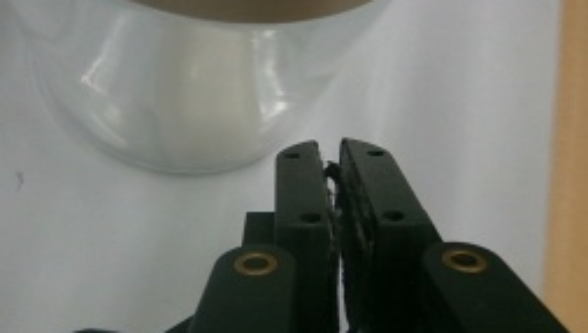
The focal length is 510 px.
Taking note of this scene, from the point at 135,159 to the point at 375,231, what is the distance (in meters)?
0.070

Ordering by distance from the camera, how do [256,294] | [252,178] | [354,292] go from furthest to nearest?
[252,178]
[354,292]
[256,294]

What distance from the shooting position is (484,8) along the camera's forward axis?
0.582ft

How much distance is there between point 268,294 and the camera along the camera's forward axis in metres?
0.068

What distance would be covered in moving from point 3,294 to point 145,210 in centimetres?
3.7

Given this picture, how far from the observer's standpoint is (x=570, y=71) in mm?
179

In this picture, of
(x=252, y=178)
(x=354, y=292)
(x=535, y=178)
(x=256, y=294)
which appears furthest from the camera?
(x=535, y=178)

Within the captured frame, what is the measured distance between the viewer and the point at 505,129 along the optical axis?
0.165m

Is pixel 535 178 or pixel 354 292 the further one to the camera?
pixel 535 178

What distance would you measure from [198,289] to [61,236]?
3.6cm

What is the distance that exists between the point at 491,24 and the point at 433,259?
0.129 metres

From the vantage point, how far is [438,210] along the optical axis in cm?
15.0

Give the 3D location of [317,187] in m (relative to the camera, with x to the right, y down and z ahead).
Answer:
(0.004, 0.004, 0.095)

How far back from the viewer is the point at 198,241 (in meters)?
0.130

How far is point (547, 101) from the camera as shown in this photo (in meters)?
0.173

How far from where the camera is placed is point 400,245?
0.264 ft

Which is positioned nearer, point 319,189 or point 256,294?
point 256,294

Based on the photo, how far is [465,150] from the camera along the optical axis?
0.159 metres

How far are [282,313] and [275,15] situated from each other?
3.7 centimetres

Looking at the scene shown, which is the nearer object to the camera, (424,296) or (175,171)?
(424,296)

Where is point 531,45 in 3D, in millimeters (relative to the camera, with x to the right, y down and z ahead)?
(83, -42, 178)

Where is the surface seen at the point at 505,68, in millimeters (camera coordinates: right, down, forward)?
(72, -33, 172)

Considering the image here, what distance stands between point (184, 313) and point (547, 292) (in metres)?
0.108
